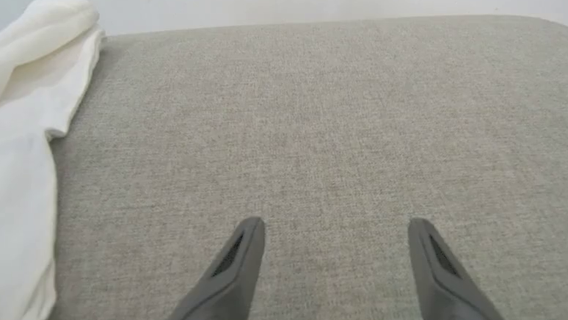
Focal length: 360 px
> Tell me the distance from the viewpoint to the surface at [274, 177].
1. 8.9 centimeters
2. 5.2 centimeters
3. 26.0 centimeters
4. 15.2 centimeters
4. 15.2 centimeters
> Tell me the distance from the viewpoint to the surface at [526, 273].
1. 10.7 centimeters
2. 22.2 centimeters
1. 10.7 centimeters
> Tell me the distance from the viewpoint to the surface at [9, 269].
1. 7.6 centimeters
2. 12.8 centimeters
2. 12.8 centimeters
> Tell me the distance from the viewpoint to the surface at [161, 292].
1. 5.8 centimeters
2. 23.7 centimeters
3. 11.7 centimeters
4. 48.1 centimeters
3. 11.7 centimeters
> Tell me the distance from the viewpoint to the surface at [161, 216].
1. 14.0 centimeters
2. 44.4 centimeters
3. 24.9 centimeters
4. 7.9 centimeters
1. 14.0 centimeters
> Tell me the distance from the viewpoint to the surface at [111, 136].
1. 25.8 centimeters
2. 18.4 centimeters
2. 18.4 centimeters
